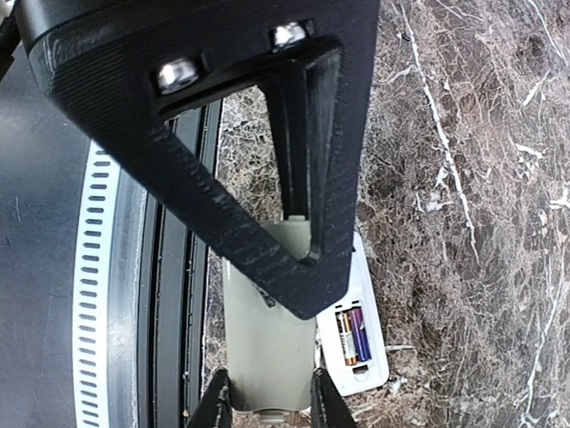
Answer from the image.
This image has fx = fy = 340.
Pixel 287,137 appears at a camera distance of 9 cm.
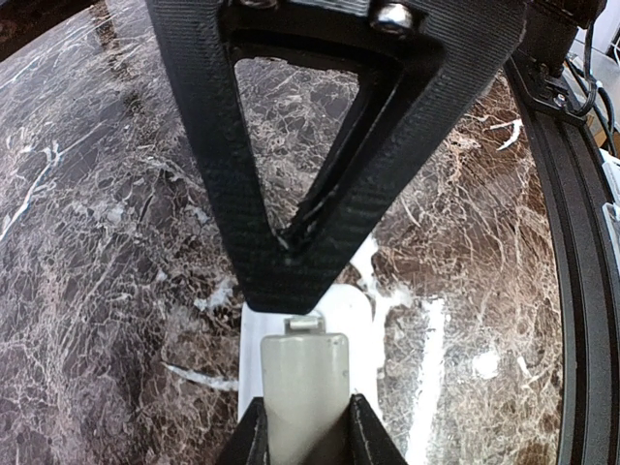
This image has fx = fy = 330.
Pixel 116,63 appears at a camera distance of 26 cm.
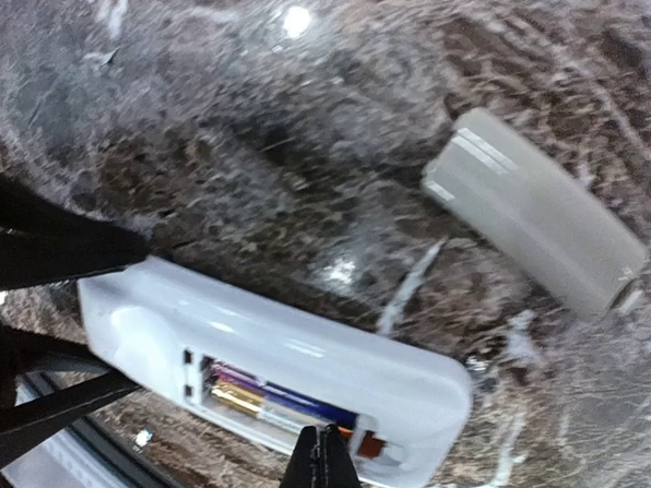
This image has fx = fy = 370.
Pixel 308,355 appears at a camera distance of 9 cm.
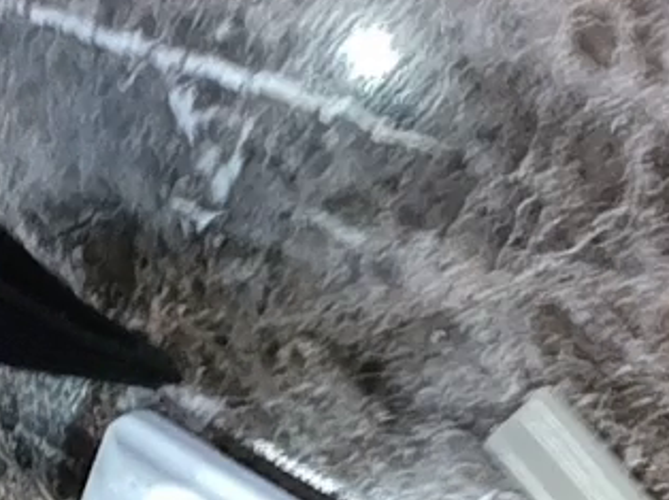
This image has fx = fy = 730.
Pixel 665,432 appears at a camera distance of 18 cm.
